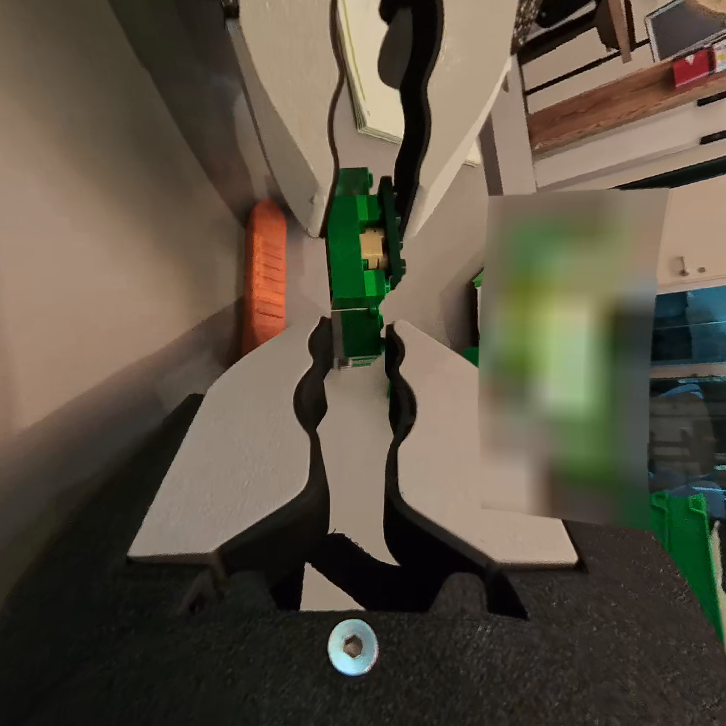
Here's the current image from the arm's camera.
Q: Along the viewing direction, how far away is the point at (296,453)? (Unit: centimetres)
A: The camera is 8.0 centimetres from the point at (296,453).
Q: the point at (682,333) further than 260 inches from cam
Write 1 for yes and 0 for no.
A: 0
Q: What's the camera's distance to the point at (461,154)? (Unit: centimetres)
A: Approximately 12.6 centimetres.
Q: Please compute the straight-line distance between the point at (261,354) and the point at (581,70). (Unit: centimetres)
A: approx 332.6 centimetres
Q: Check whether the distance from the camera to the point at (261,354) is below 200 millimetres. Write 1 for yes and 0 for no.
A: 1
